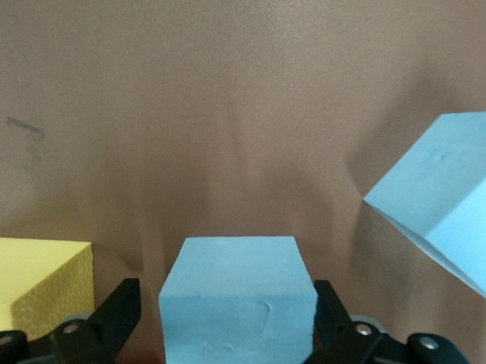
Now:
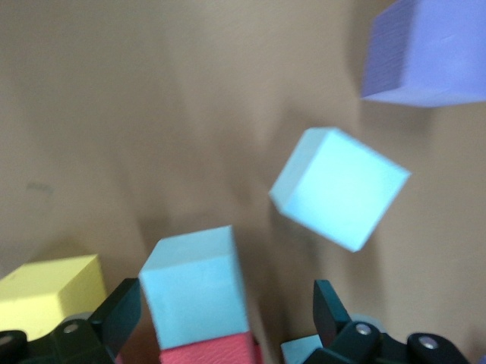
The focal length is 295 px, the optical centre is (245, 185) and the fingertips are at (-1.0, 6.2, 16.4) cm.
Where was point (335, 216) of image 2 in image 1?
out of view
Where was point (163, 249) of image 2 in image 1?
[195, 255]
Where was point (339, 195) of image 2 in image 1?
out of view
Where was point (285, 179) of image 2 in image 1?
[406, 181]
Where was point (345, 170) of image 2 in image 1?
out of view
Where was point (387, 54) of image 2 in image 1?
out of view
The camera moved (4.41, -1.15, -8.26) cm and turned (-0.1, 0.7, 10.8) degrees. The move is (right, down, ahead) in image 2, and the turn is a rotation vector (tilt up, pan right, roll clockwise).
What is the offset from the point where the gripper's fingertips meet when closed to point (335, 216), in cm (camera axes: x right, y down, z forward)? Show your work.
Match in image 1: out of view, so can't triangulate
Estimated depth ≈ 19.1 cm
Right of the camera = (x - centre x) × depth / focal length = (335 - 245) × 19.1 / 295 = 5.8 cm
Down from the camera = (y - centre y) × depth / focal length = (216 - 185) × 19.1 / 295 = 2.0 cm
Offset = (right, down, depth) - fingertips = (5.8, 2.0, 19.1) - (-1.0, 6.2, 16.4) = (6.8, -4.2, 2.7) cm
Between the fingers? no
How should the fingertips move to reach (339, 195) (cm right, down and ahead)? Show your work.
Match in image 1: out of view, so can't triangulate
Estimated depth ≈ 18.8 cm
Right of the camera = (x - centre x) × depth / focal length = (339 - 245) × 18.8 / 295 = 6.0 cm
Down from the camera = (y - centre y) × depth / focal length = (195 - 185) × 18.8 / 295 = 0.6 cm
Offset = (right, down, depth) - fingertips = (6.0, 0.6, 18.8) - (-1.0, 6.2, 16.4) = (7.0, -5.6, 2.4) cm
Between the fingers? no
